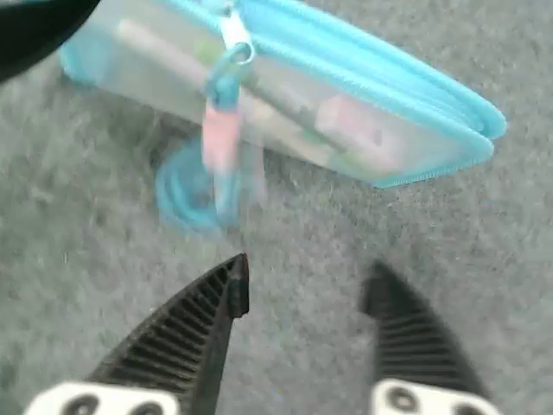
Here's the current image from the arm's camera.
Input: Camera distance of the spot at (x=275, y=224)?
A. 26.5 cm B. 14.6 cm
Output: A
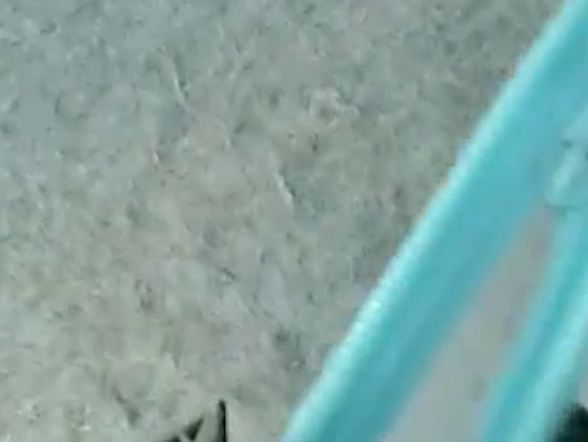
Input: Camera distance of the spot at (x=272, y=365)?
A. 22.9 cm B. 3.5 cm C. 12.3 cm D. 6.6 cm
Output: A
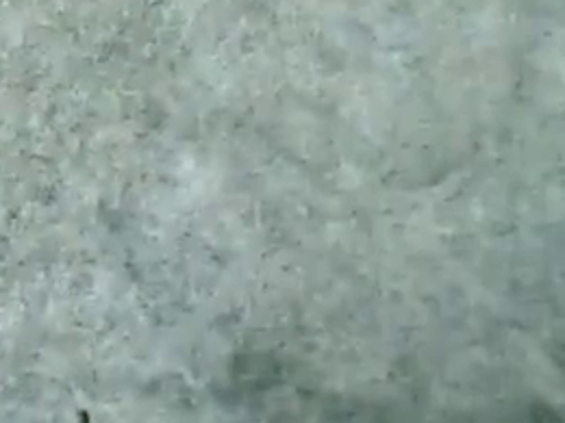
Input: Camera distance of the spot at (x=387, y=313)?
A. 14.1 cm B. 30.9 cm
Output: A
